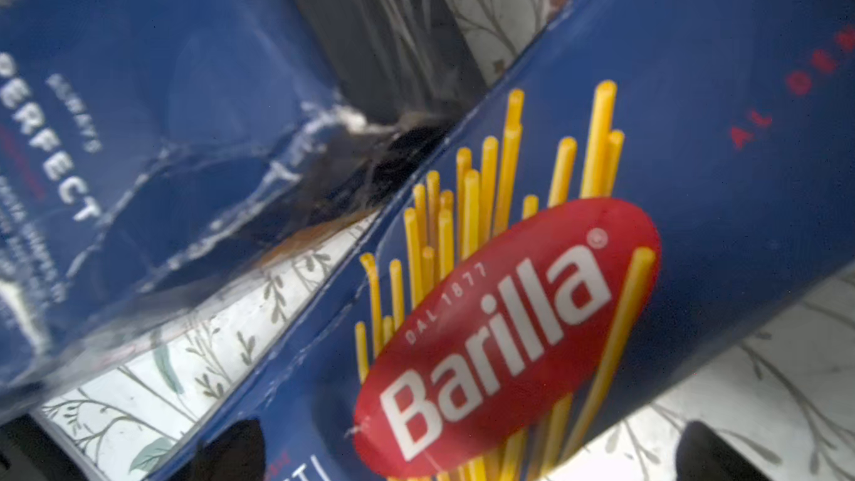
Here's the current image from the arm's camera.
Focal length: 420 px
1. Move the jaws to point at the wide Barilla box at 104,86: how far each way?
left by 5.4 centimeters / up by 7.4 centimeters
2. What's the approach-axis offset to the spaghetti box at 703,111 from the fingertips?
about 0.5 centimeters
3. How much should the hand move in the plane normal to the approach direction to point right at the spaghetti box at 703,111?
right by 3.9 centimeters / up by 6.9 centimeters
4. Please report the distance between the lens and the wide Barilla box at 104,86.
about 6.3 centimeters
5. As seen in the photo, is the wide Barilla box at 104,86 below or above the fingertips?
above
